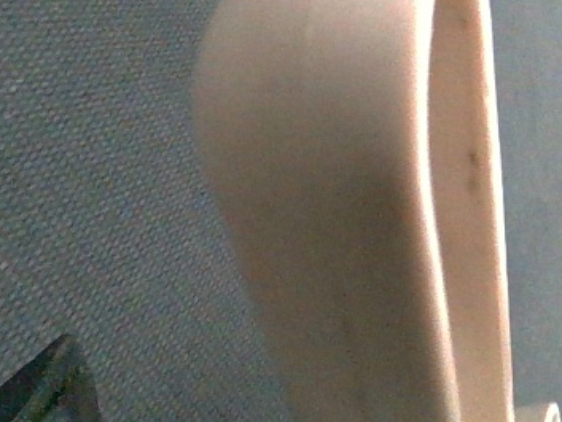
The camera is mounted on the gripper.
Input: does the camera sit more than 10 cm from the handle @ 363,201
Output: no
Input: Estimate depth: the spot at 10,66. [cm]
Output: 13.0 cm
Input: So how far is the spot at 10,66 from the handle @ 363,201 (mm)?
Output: 100 mm
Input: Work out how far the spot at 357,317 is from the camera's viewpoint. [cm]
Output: 6.4 cm
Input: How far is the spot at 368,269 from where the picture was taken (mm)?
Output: 61 mm
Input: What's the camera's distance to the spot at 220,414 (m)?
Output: 0.166 m
